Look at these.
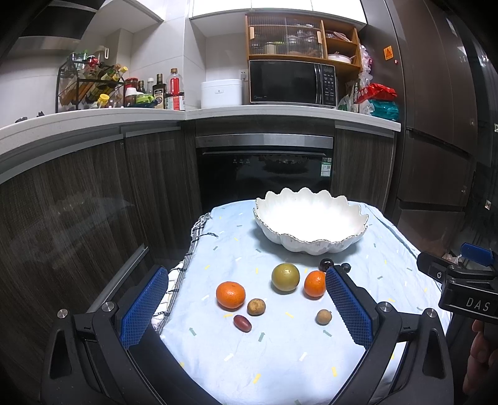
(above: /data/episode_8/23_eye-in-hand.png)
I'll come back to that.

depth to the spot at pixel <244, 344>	20.6 cm
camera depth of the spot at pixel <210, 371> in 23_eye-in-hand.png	16.8 cm
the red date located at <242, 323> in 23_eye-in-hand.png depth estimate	22.8 cm
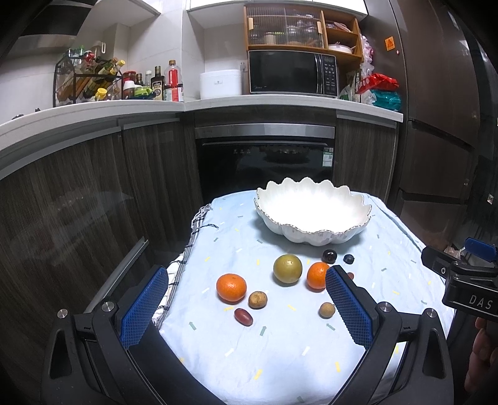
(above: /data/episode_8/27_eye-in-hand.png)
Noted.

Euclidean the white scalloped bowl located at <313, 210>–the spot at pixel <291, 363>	39.2 cm
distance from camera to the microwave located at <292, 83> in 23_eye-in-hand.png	74.8 cm
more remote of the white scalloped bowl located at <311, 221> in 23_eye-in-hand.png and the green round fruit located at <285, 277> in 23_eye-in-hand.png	The white scalloped bowl
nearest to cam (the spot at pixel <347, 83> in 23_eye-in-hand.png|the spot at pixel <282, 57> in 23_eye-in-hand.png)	The spot at pixel <282, 57> in 23_eye-in-hand.png
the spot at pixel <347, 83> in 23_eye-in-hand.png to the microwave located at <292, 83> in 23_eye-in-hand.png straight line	47.5 cm
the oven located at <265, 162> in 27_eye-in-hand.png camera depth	75.9 cm
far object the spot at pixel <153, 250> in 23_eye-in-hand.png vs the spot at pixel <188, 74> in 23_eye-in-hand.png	The spot at pixel <188, 74> in 23_eye-in-hand.png
